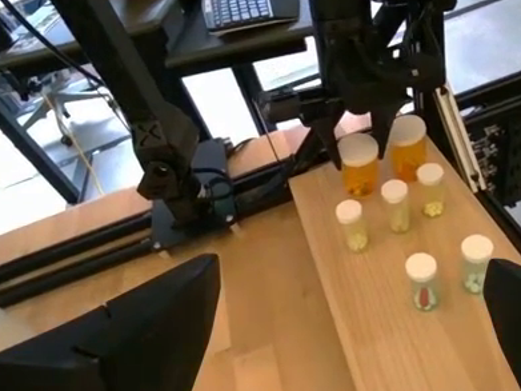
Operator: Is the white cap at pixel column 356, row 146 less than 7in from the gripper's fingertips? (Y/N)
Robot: N
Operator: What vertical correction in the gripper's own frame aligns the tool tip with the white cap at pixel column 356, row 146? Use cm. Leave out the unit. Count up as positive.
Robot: -4.8
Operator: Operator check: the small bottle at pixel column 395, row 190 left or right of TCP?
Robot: right
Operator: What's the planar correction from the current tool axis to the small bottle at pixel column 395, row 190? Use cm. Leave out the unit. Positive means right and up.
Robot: 7.1, -8.3
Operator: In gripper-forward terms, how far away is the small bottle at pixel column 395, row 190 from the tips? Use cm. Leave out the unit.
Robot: 32.5
